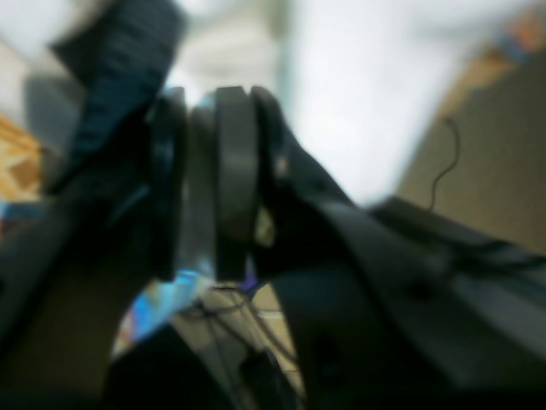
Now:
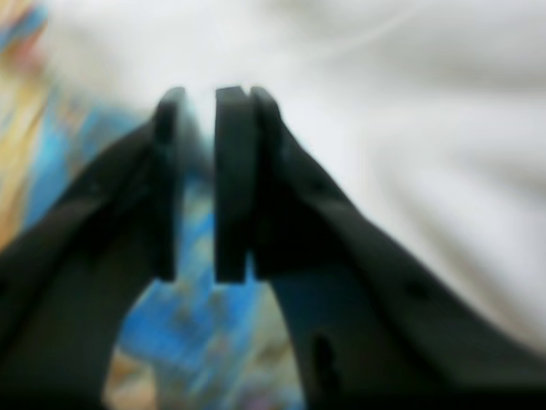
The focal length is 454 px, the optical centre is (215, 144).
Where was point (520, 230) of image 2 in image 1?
out of view
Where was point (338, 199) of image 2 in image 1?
on the gripper
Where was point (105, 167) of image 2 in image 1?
on the gripper
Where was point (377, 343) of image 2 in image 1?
on the gripper
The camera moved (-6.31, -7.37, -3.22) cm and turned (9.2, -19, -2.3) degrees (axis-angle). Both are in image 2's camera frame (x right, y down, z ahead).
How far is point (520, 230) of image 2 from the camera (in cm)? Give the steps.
Same point in image 1: out of view, so can't triangulate
Depth ≈ 17.2 cm
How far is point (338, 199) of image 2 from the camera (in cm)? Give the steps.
Same point in image 1: it moves with the camera, so can't triangulate
Depth ≈ 8.2 cm
